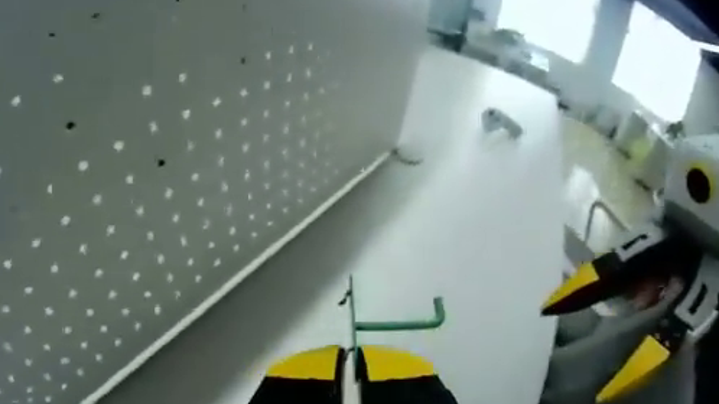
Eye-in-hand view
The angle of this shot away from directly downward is 50°.
